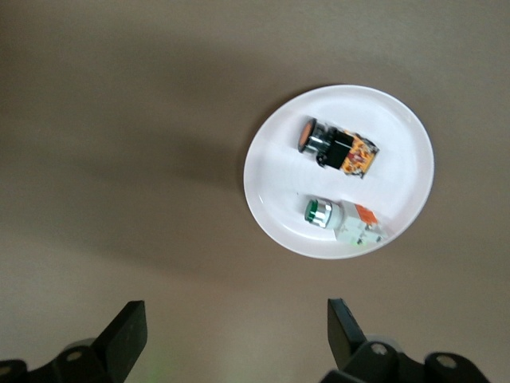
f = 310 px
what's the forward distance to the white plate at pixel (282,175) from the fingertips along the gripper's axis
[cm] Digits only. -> 16.5
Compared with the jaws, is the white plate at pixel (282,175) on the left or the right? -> right
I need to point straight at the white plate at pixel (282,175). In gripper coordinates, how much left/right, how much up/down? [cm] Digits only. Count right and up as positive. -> (3.9, 5.8)
